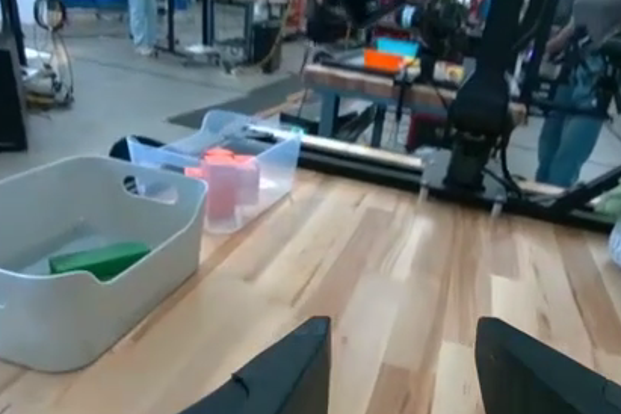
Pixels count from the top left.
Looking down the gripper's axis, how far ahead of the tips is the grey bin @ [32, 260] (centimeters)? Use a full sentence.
Measured along the approach axis, the fingertips are short of the grey bin @ [32, 260] by 30.0 centimeters.
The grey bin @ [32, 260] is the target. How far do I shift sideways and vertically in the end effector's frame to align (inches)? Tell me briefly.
It's 12.0 inches to the left and 3.6 inches down.
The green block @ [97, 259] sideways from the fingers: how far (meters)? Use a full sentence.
The lateral move that lines the hand up with the green block @ [97, 259] is 0.229 meters to the left.
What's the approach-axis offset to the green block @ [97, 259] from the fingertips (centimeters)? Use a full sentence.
Measured along the approach axis, the fingertips are short of the green block @ [97, 259] by 27.2 centimeters.
